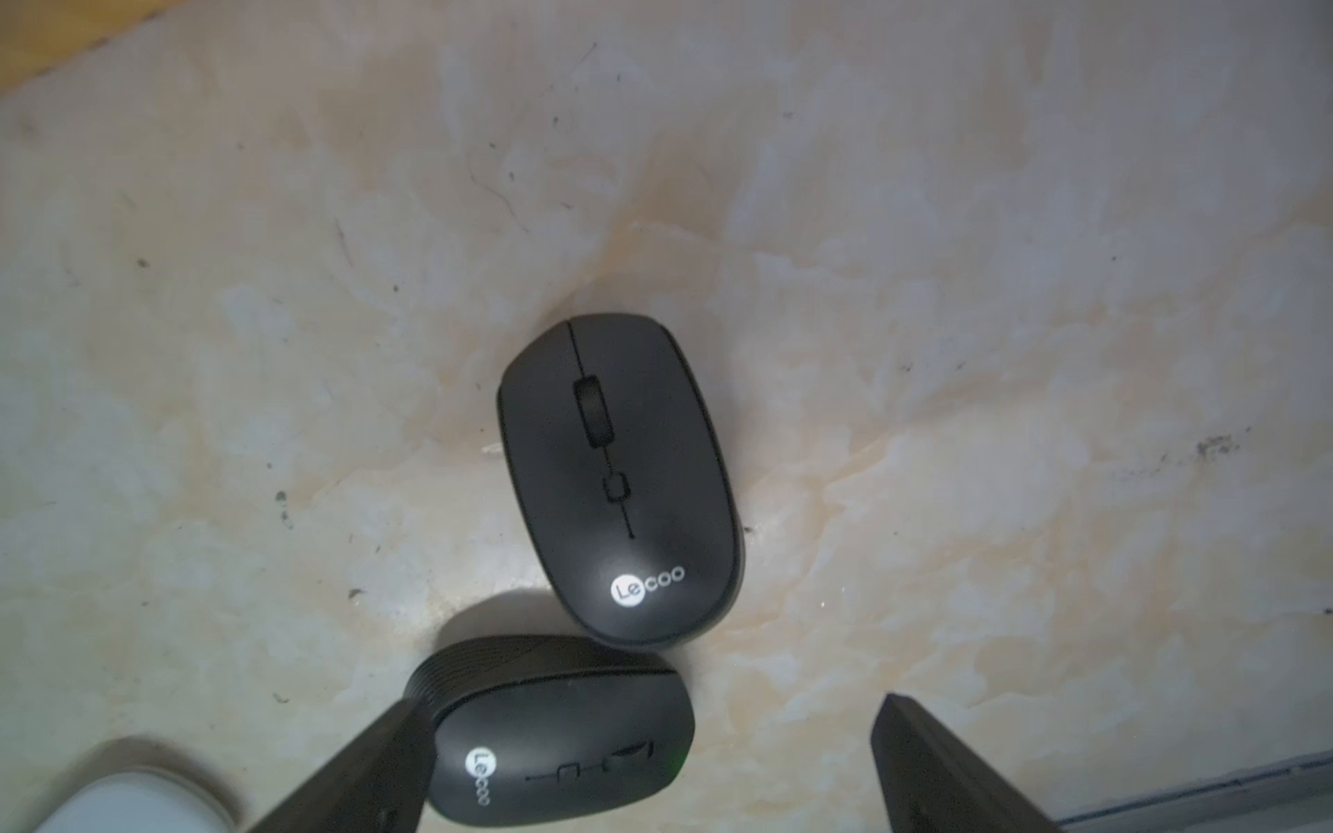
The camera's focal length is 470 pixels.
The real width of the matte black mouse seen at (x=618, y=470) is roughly 5.3 cm.
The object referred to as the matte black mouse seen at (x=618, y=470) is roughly 8.5 cm long.
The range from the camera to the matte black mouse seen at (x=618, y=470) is 11.8 cm.
